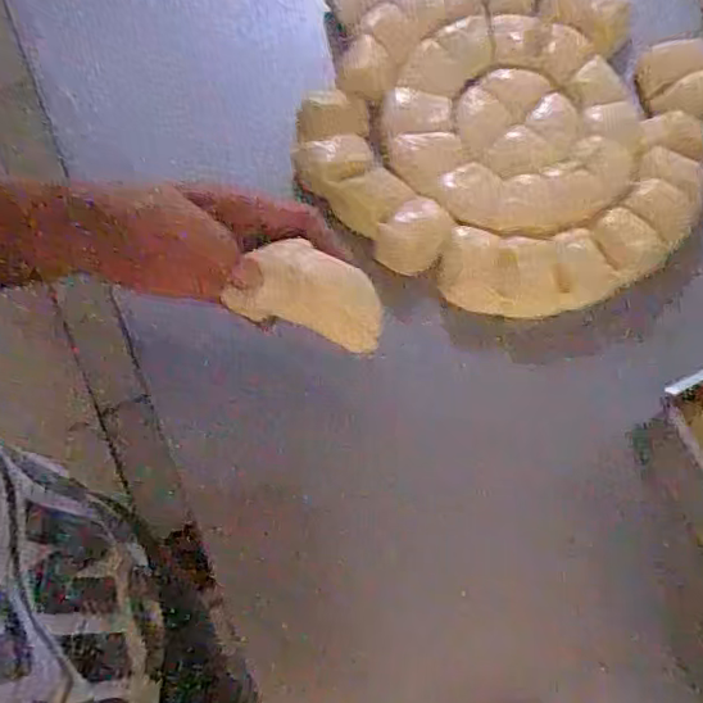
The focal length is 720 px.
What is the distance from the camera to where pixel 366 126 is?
50.8 cm

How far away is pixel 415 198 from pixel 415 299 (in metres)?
0.071

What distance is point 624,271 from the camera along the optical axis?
1.531 feet

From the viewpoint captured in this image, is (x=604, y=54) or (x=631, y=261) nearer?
(x=631, y=261)

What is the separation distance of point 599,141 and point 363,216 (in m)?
0.171

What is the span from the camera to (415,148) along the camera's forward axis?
499mm

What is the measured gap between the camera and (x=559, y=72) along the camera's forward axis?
51.4cm

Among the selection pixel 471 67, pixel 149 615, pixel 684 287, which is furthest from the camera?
pixel 471 67

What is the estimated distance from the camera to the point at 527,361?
468 millimetres

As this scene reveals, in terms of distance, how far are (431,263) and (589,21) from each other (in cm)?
23.0

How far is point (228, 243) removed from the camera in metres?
0.345

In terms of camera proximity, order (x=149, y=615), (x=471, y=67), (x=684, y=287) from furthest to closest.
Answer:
(x=471, y=67)
(x=684, y=287)
(x=149, y=615)

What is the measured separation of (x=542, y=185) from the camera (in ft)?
1.588

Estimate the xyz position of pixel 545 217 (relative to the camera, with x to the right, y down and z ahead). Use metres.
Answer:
(0.129, -0.089, 0.475)

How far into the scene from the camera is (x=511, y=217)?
47.7 cm

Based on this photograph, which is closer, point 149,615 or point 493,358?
point 149,615

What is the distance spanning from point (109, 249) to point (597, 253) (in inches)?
11.94

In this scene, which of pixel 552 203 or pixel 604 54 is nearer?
pixel 552 203

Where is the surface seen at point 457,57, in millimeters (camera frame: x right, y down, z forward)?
(78, -217, 526)

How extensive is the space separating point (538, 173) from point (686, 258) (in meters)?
0.111

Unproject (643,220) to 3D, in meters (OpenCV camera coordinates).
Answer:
(0.192, -0.087, 0.472)

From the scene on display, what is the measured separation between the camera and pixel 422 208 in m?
0.484

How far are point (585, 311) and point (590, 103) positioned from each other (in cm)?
15.6
